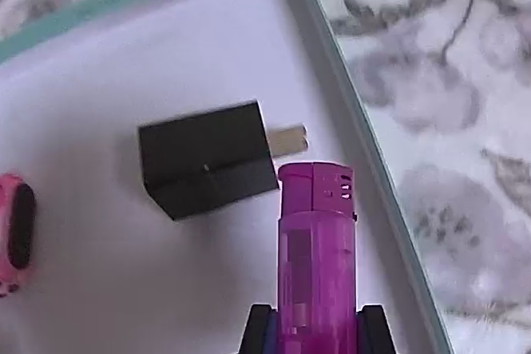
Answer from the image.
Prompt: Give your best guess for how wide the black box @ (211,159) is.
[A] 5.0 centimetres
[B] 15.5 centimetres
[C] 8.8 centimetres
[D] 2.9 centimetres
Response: A

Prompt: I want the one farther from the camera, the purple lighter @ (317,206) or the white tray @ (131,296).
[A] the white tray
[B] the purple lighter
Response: A

